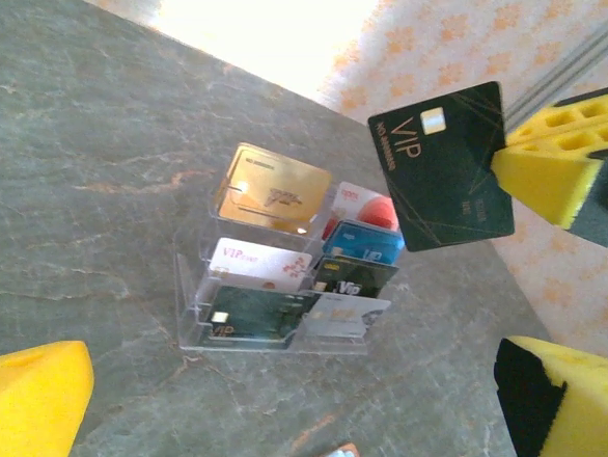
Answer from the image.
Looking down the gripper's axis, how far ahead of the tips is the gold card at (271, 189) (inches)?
About 8.9 in
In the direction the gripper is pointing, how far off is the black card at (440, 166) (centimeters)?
About 10.4 cm
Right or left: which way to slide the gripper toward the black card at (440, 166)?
Right
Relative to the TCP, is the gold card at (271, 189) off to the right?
No
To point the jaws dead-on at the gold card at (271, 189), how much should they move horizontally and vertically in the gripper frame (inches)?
0.7 in to the left / 2.2 in down
